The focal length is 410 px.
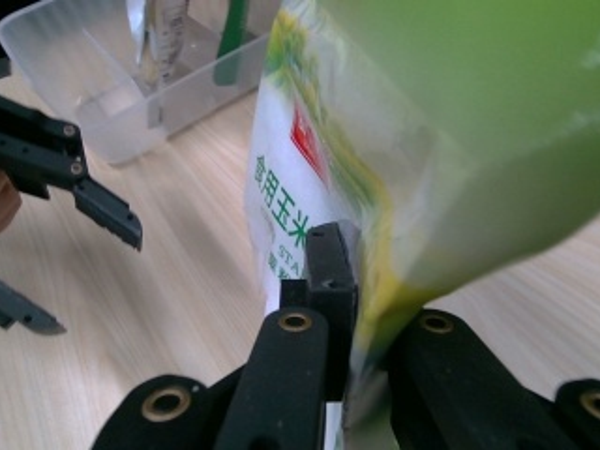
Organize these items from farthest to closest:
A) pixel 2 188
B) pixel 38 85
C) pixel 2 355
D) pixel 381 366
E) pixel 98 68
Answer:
pixel 98 68, pixel 38 85, pixel 2 355, pixel 2 188, pixel 381 366

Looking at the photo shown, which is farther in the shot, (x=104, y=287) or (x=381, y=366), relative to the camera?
(x=104, y=287)

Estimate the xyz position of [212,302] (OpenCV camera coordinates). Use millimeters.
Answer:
(-57, 51, 267)

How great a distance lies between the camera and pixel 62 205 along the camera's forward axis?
33.9 cm

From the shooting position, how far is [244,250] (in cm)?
28.8

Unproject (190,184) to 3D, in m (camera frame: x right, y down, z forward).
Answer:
(-0.090, -0.033, 0.334)

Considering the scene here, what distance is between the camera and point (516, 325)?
0.231 metres

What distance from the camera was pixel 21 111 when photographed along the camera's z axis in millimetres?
203

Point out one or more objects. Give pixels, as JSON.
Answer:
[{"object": "bag", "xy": [426, 160]}]

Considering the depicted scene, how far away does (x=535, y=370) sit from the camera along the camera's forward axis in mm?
216

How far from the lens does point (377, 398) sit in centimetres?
8.1

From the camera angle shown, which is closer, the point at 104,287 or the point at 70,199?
the point at 104,287

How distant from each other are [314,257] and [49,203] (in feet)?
1.102

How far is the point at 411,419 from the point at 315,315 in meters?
0.023

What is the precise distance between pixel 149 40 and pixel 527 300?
0.334 metres

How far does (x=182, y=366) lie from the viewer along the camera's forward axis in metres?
0.244

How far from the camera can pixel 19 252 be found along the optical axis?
1.033 feet

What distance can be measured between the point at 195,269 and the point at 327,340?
0.232 m
